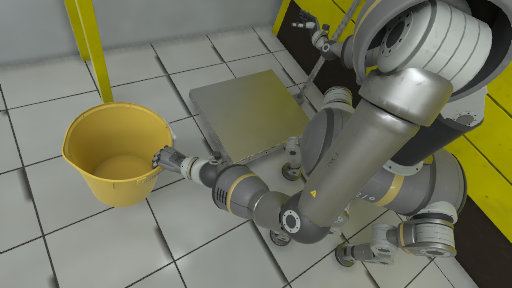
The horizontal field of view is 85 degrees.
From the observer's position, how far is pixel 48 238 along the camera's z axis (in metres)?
0.973

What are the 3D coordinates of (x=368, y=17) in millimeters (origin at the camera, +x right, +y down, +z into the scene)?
(145, -164, 365)

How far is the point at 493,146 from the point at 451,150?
0.491ft

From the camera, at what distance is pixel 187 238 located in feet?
3.598

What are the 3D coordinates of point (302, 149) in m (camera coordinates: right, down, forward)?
(0.143, 0.017, 0.870)

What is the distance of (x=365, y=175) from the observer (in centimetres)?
43.0

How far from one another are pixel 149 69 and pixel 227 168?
1062 mm

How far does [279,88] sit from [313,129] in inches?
29.64

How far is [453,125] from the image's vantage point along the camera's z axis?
0.624 m

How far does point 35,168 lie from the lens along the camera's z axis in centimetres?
107.9

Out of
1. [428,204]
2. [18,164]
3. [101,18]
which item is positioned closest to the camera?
[428,204]

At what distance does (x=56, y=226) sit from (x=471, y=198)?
1.643 metres

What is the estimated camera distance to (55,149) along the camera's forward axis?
113.7 cm

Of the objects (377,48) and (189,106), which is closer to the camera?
(377,48)

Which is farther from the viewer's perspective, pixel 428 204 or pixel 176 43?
pixel 176 43

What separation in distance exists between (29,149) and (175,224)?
645 mm

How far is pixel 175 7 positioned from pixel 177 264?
1248 mm

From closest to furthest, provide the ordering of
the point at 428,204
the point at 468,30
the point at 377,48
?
the point at 468,30
the point at 428,204
the point at 377,48

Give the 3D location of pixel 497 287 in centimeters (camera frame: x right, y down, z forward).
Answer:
(108.3, 64.3, 126.5)

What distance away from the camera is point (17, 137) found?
1.121 metres

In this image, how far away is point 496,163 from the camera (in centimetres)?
108.9

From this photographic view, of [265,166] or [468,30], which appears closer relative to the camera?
[468,30]

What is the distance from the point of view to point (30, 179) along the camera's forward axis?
1.055m
